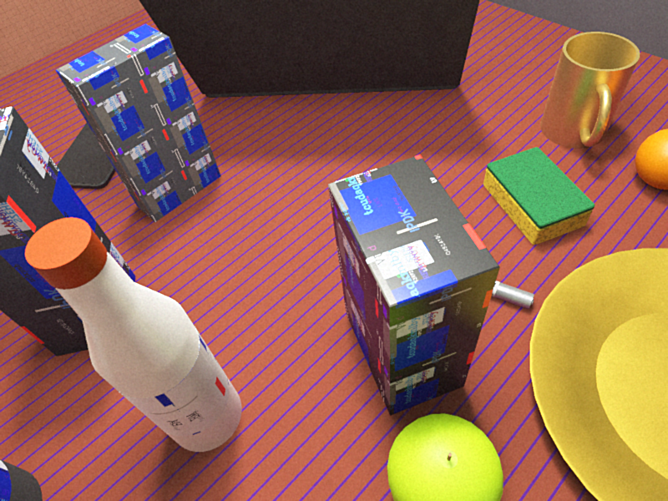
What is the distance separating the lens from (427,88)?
0.646m

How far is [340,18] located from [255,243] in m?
0.253

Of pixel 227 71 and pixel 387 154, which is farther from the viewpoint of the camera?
pixel 227 71

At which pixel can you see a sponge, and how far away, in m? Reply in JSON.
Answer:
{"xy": [537, 195], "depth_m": 0.482}

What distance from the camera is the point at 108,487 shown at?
0.383 meters

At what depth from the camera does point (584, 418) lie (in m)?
0.372

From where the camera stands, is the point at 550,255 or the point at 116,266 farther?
the point at 550,255

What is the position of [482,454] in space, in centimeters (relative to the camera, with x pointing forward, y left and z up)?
(31.3, -9.3, -12.9)

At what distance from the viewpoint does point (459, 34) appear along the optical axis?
1.782ft

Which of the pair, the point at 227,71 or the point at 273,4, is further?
the point at 227,71

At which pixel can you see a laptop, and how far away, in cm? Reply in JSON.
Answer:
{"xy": [317, 44], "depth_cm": 56.7}

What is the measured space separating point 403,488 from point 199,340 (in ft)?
0.528

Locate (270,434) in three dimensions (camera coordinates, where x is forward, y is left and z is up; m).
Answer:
(0.397, 0.051, -0.147)

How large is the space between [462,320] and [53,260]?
0.225 meters

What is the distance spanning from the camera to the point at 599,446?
35.9 centimetres

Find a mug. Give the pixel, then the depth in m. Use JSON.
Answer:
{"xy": [588, 88], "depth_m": 0.502}

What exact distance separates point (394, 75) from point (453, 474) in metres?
0.478

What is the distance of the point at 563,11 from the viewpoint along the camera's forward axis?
70.0 cm

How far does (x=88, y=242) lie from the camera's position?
0.745 feet

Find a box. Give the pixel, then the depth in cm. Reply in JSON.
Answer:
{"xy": [411, 280], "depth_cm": 27.1}

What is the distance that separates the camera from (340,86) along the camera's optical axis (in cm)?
64.8
